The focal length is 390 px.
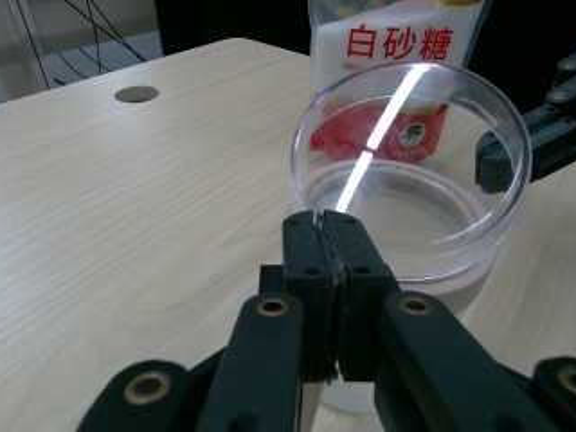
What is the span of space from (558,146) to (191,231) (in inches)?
8.57

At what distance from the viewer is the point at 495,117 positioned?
147 millimetres

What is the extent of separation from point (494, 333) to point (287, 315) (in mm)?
198

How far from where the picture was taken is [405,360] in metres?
0.06

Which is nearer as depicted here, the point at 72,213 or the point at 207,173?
the point at 72,213

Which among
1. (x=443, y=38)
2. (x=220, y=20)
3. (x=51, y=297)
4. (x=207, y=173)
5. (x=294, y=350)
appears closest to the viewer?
(x=294, y=350)

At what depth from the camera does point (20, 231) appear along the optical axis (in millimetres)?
264

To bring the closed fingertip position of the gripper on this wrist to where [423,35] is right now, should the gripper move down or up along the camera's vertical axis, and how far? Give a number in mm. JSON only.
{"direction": "up", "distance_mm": 131}

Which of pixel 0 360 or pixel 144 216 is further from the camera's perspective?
pixel 144 216

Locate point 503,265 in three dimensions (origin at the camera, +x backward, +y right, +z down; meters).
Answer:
(-0.261, 0.144, 0.033)

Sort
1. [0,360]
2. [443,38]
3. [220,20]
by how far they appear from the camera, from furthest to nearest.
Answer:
[220,20], [443,38], [0,360]

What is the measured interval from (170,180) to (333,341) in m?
0.27

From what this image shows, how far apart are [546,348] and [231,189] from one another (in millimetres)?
232

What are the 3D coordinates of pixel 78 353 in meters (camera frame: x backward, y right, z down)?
(-0.199, -0.108, 0.071)

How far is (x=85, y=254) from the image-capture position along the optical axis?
0.822 feet

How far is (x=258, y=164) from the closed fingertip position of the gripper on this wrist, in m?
0.24

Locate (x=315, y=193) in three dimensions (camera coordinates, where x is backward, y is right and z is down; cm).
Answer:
(-15.1, 1.1, -0.9)

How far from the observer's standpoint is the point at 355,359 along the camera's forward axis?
78 mm

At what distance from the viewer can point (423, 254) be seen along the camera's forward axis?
113 mm

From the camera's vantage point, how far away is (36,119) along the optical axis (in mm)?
387

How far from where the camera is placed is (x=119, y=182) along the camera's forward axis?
0.31m

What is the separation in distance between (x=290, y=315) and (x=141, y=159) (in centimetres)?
30.7

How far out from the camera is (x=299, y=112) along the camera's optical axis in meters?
0.43

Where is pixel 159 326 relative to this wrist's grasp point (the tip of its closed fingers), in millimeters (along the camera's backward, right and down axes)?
(-100, -80, 53)

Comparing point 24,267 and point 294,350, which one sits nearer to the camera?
point 294,350

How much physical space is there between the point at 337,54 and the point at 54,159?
25.1cm

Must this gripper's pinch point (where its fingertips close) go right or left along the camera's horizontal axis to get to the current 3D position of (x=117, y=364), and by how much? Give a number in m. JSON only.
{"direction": "left", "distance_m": 0.095}
